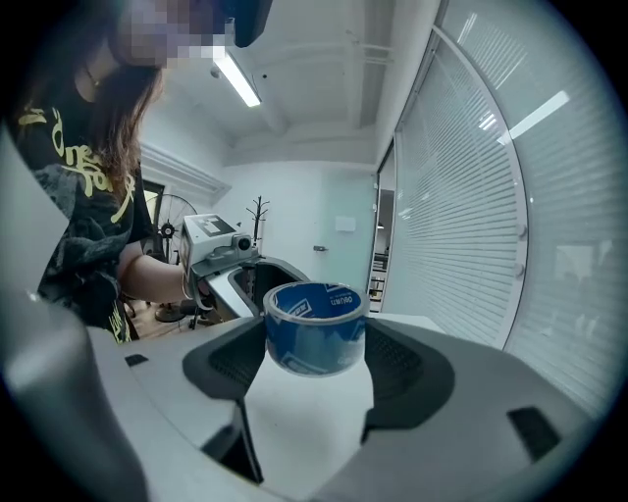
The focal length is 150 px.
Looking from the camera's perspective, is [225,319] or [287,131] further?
[287,131]

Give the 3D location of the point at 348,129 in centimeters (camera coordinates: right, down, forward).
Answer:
(60.9, -218.0, 227.3)

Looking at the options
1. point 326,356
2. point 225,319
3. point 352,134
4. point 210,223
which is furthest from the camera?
point 352,134

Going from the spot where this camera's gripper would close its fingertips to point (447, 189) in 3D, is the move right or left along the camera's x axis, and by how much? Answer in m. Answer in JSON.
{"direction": "right", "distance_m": 0.639}

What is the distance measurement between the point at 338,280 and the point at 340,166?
1854 millimetres

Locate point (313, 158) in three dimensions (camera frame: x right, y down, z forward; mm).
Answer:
(-40, -1579, 2375)

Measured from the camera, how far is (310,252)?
231.8 cm

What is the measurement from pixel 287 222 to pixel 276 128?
1.849m

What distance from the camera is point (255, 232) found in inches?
89.95

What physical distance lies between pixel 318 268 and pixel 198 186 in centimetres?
280.3

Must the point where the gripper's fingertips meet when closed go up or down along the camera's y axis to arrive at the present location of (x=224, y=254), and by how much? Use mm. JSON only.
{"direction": "up", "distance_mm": 45}

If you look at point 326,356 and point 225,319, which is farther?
point 225,319

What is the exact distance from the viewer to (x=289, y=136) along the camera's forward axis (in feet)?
8.079

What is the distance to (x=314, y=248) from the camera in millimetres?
2287

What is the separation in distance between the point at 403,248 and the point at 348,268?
1.247 meters

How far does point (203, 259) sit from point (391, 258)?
1355 mm

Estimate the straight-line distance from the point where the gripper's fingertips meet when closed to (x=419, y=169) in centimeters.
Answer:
117.1

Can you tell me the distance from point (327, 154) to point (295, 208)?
1.122 meters

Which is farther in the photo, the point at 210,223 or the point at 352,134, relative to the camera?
the point at 352,134

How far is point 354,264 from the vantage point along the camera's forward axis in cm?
220.6

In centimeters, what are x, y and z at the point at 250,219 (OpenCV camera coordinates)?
(-117.7, -52.0, 252.4)

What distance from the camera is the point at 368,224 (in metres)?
2.155

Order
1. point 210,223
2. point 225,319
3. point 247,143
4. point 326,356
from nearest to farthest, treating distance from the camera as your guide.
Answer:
point 326,356 → point 225,319 → point 210,223 → point 247,143

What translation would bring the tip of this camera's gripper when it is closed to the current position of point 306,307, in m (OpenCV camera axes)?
(-0.003, 0.009, 0.042)

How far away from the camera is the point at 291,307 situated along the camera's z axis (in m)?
0.142

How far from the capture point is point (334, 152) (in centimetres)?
231.4

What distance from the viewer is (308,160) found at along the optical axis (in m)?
2.385
